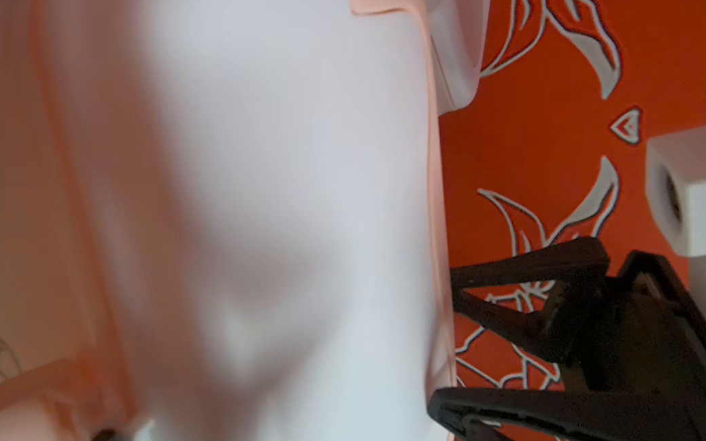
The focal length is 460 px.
Point (258, 397) to point (503, 120), how far in centimetres? Return JSON. Answer: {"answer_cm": 67.7}
Give me the depth of point (503, 120). Use centimetres. Return JSON. Answer: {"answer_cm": 70.5}
Can you tell how far point (670, 416) is from the camera in centimetres? Return JSON. Answer: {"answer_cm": 15.7}
How do point (504, 405) and point (518, 134) compare, which is closer to the camera? Return JSON. Answer: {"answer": "point (504, 405)"}
Which lies at the greater depth: point (258, 397) or point (610, 41)? Return JSON. Answer: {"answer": "point (610, 41)"}
Find the distance between point (527, 148) and the camera. Use centimetres. Return JSON. Answer: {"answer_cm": 69.6}
